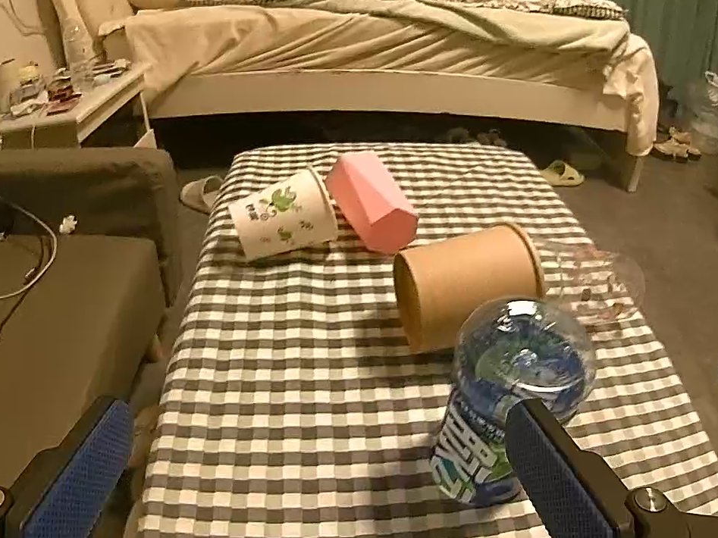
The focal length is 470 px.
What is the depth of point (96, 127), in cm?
110.4
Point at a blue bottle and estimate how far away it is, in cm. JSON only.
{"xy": [518, 348], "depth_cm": 19.1}
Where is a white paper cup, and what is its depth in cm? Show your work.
Position in the image: (290, 214)
Endpoints: (238, 234), (330, 199)
Size in the image = sqrt((330 - 238)^2 + (234 - 199)^2) = 98 px
Real size ≈ 8.1 cm
Depth = focal length * real size / size in the image = 470 * 8.1 / 98 = 38.8 cm
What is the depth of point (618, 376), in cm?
29.6
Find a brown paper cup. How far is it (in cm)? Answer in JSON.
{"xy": [442, 279], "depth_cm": 28.7}
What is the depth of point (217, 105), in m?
1.423
